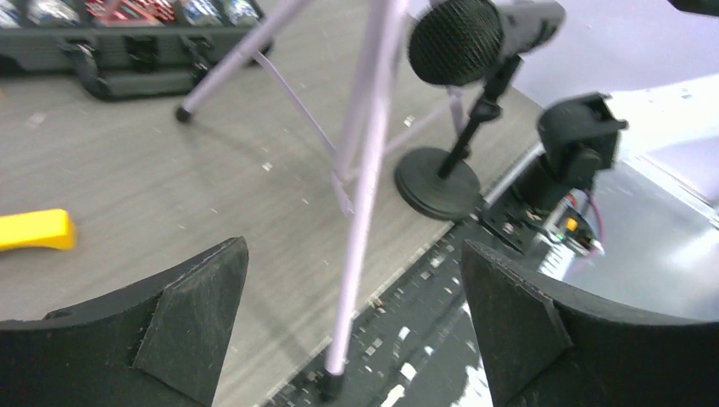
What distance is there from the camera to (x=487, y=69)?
0.642 feet

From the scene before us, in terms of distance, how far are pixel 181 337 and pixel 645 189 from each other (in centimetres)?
72.3

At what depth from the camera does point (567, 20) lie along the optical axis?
0.635 metres

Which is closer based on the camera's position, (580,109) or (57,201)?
(57,201)

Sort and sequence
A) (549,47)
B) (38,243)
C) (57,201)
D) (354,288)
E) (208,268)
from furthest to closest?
(549,47)
(57,201)
(38,243)
(354,288)
(208,268)

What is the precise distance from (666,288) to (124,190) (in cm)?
65.2

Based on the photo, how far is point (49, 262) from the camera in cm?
30.2

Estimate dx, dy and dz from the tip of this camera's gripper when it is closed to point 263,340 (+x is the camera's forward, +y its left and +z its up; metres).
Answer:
(0.159, 0.078, -0.097)

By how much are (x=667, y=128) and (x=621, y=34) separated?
330mm

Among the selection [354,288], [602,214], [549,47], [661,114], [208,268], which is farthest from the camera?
[549,47]

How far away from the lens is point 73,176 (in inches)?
13.93

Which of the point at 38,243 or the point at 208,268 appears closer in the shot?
the point at 208,268

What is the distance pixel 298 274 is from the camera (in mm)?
353

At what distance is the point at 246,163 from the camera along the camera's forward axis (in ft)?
1.373

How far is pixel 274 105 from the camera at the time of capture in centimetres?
49.1

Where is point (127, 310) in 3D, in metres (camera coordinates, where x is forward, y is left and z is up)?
(0.076, 0.049, -0.022)

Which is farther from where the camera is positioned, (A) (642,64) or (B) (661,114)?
(A) (642,64)

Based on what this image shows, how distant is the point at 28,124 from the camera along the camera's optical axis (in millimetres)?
376

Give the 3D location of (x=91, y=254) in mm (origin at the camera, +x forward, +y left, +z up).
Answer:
(315, 232, -44)

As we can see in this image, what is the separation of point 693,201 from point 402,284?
57.3 centimetres

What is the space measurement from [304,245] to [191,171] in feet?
0.487

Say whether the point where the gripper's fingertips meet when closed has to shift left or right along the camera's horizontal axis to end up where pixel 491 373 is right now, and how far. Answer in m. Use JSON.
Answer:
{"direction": "right", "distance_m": 0.045}

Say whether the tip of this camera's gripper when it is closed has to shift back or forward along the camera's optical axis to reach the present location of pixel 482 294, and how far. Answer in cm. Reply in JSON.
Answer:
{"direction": "back", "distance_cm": 2.6}

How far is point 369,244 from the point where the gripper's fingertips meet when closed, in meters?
0.248

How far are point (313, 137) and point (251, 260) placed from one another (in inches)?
7.52

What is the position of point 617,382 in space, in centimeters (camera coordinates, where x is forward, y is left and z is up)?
(6.1, -4.3, -3.0)

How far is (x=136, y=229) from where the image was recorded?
33.9 centimetres
